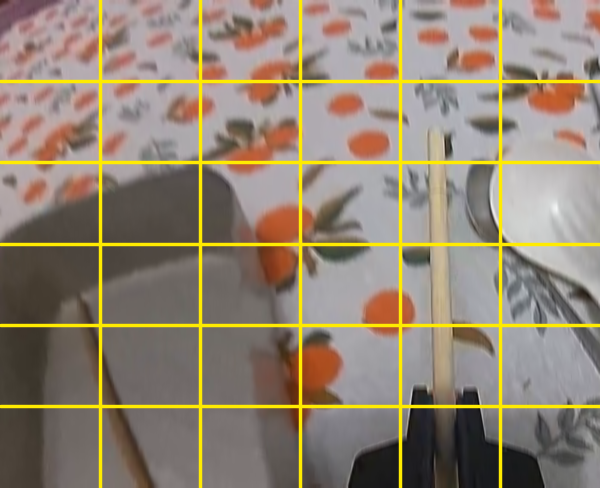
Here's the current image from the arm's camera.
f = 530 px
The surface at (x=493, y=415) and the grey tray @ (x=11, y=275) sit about 21.2 cm from each other.
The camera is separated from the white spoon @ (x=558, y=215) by 20.2 cm.
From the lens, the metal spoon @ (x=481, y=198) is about 23.5 cm away.
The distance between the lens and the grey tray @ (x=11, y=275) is 21.4 cm.
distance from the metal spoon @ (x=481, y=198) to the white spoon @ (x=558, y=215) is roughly 4.1 cm
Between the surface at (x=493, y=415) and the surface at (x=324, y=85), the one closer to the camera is the surface at (x=493, y=415).
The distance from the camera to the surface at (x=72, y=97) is 38.6 cm.
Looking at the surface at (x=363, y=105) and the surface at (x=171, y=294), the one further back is the surface at (x=363, y=105).
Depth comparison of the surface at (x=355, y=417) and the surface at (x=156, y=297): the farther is the surface at (x=156, y=297).
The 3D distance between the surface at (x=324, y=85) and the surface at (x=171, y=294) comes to 16.1 cm.
